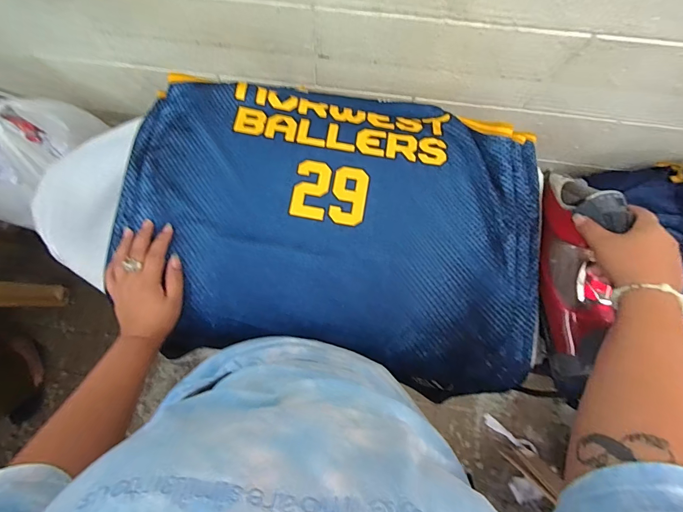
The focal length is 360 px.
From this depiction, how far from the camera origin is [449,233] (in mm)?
516

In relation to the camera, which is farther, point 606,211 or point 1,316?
point 1,316

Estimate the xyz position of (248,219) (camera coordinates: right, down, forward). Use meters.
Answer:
(-0.134, -0.053, 0.500)

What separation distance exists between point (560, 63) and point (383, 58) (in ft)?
0.92

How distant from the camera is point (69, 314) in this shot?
46.69 inches

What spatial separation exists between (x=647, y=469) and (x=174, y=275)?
1.634ft

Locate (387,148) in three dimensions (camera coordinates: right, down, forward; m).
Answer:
(0.066, -0.160, 0.527)

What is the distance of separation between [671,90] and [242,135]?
709mm

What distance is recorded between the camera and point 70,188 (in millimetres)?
559

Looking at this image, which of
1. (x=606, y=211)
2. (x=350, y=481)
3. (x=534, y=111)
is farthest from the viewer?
(x=534, y=111)

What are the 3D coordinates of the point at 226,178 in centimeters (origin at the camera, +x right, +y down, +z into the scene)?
(-16.8, -11.4, 50.3)

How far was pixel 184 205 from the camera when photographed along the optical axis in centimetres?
49.3

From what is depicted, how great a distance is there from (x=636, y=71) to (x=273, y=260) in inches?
25.48

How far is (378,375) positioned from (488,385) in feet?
0.66

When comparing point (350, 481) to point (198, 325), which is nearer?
point (350, 481)

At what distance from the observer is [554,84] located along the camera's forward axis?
63.9 cm

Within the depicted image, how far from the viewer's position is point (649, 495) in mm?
277

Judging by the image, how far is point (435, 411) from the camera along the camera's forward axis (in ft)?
3.95

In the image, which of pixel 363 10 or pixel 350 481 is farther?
pixel 363 10

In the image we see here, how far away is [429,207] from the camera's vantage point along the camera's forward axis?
518 millimetres

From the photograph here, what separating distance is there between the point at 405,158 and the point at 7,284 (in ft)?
3.74

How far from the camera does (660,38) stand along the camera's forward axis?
0.52 m

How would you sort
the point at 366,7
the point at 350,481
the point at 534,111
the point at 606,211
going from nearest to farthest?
the point at 350,481 → the point at 606,211 → the point at 366,7 → the point at 534,111
